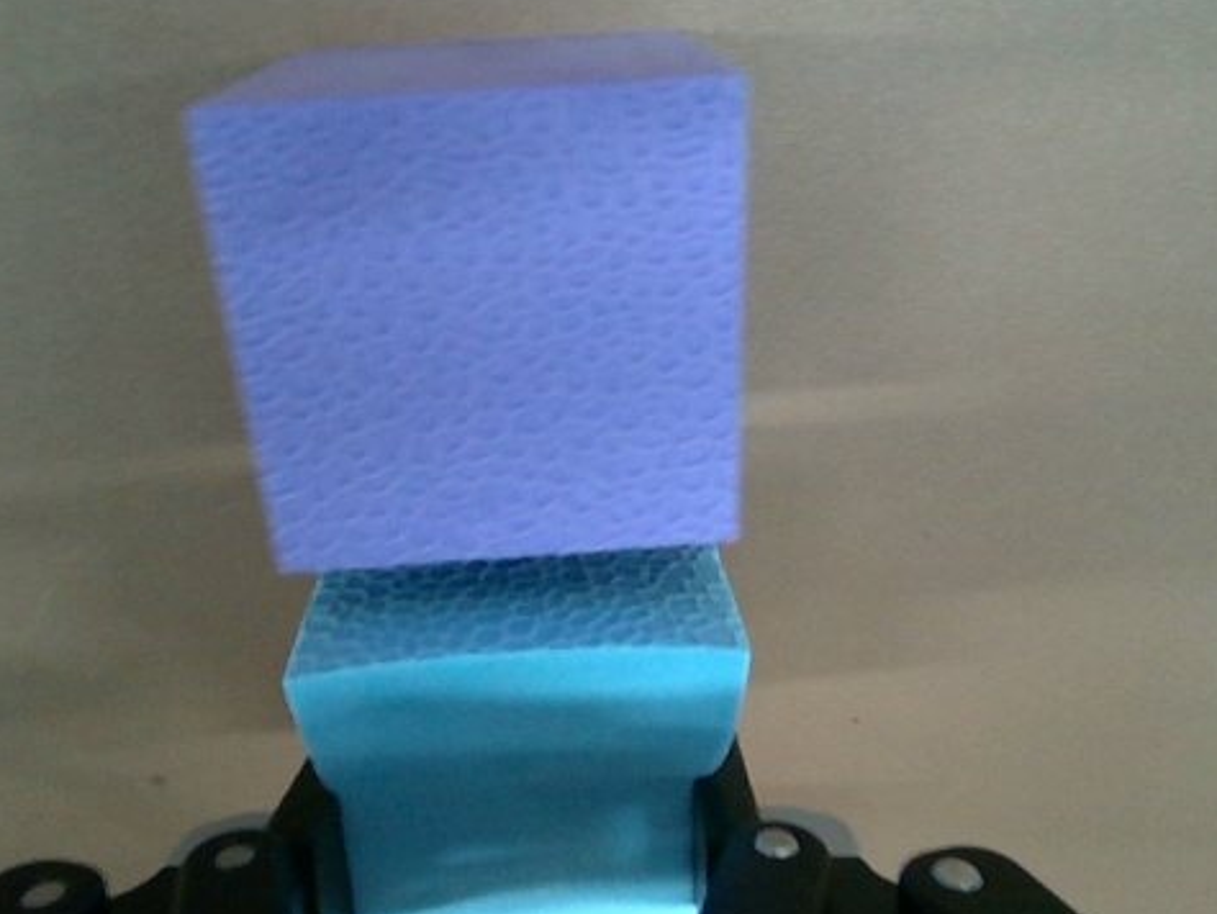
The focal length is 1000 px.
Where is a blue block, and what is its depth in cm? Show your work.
Position in the image: (512, 779)
Opposite edges: (337, 799), (714, 771)
Size in pixels = sqrt((714 - 337)^2 + (799 - 771)^2) = 378 px
True size: about 5.1 cm
Distance = focal length * true size / size in pixels = 1000 * 5.1 / 378 = 13.5 cm
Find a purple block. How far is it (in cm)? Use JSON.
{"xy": [476, 293], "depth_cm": 11.7}
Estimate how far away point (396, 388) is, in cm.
12.1
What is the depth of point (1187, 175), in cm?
17.6
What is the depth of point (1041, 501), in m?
0.205
